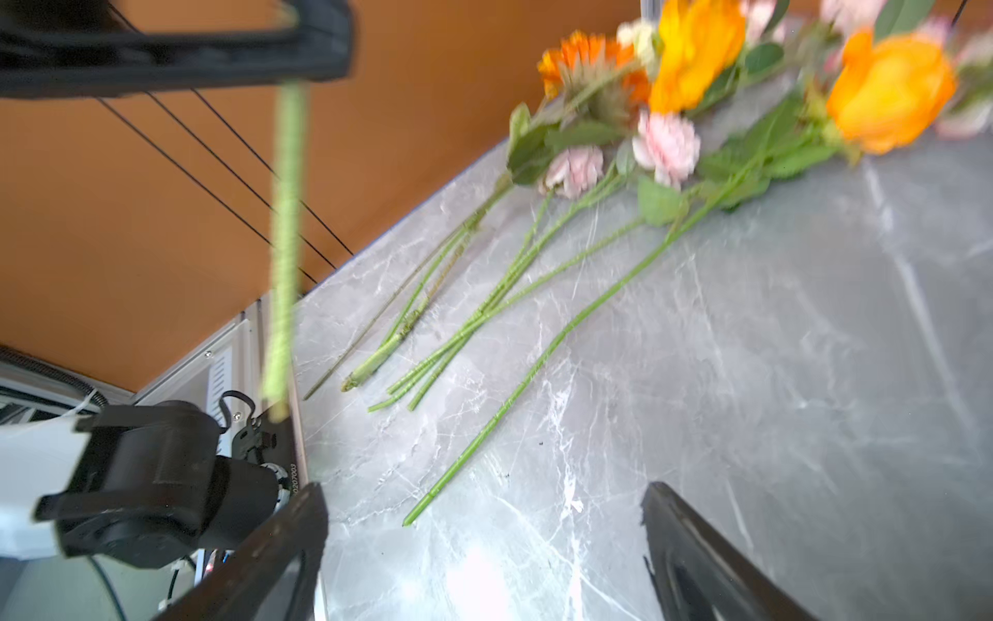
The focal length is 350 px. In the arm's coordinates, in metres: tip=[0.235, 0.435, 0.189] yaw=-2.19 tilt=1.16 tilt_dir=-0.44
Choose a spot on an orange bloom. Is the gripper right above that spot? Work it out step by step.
Orange bloom: pixel (894, 87)
Going straight down, the gripper lands at: (583, 549)
Gap right in the image ≈ 0.261 m
Gap up in the image ≈ 0.229 m
Image right, in the arm's axes = (cos(yaw), sin(yaw)) = (cos(-2.19), sin(-2.19)) = (-0.580, -0.814)
Image up, in the arm's axes = (-sin(yaw), cos(yaw)) = (0.814, -0.580)
Move = gap right · image right + gap up · image up = 0.261 · (-0.580, -0.814) + 0.229 · (0.814, -0.580) = (0.035, -0.345) m
Goal = tip + move = (0.235, 0.435) + (0.035, -0.345) = (0.270, 0.090) m
Length of the move = √(0.035² + (-0.345)²) = 0.347 m
Lined up (within 0.02 m)? 0.347 ≥ 0.02, so no
